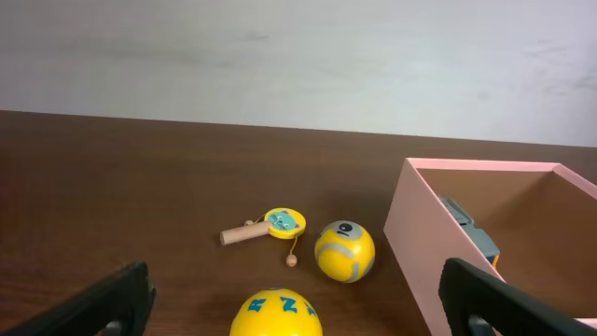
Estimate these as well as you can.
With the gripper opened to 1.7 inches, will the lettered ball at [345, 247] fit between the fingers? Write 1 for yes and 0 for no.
0
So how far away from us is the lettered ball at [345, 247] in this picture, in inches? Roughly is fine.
about 11 inches
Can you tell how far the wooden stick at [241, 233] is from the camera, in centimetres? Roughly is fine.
about 33 centimetres
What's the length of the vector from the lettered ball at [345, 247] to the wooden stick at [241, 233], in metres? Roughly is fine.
about 0.12 metres
